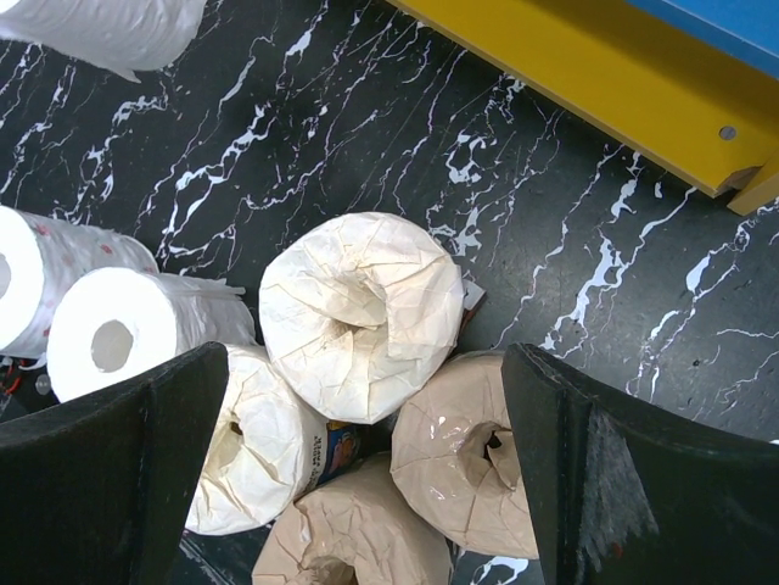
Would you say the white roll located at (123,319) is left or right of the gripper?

left

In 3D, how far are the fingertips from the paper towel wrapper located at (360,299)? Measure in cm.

12.4

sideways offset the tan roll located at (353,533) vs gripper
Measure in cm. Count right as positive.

-1.2

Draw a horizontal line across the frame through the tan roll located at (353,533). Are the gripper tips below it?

no

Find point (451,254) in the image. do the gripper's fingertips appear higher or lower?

lower

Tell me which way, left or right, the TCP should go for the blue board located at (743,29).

right

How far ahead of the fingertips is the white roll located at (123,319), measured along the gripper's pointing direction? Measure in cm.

11.4

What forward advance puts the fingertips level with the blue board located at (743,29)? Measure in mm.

130

